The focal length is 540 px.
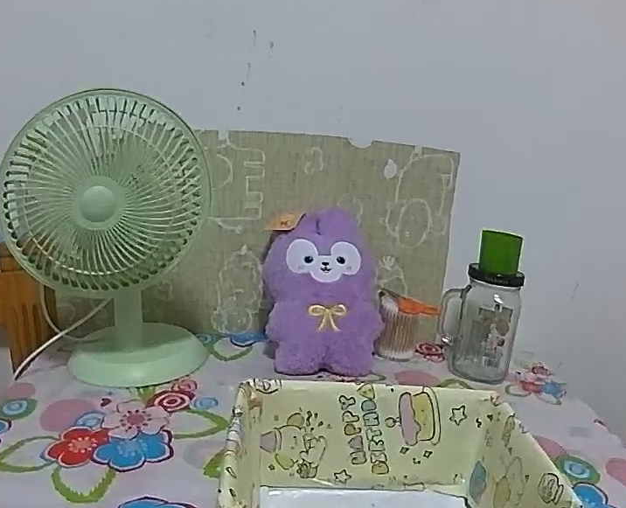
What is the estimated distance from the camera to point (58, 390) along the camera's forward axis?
0.540 metres

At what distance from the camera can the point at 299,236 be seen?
0.679 meters

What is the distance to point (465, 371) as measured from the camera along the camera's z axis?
0.654 m

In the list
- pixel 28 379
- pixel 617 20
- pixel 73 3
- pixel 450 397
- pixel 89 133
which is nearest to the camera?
pixel 450 397

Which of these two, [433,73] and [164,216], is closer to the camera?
[164,216]

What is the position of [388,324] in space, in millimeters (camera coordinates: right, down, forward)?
(98, 90, 688)

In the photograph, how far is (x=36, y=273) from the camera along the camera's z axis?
50.9 cm

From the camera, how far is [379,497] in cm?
36.8

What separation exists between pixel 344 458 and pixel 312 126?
472 mm

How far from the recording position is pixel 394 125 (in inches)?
28.50

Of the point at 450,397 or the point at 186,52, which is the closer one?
the point at 450,397

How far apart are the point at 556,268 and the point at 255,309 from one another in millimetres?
461

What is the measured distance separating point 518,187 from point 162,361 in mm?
548

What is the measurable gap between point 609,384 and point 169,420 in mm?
740

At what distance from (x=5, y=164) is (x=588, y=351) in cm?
86.4

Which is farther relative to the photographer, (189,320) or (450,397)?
(189,320)

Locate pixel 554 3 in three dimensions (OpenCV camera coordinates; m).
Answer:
(0.356, -0.409, 0.702)

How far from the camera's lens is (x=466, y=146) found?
0.736 m

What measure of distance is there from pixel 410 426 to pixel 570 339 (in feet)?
1.805

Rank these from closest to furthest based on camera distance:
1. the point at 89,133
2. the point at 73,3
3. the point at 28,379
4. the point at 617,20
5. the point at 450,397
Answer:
the point at 450,397
the point at 89,133
the point at 28,379
the point at 73,3
the point at 617,20

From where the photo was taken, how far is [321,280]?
2.103 feet

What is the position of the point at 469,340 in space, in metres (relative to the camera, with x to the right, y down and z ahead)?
(0.196, 0.101, 0.648)

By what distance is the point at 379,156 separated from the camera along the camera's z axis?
731mm
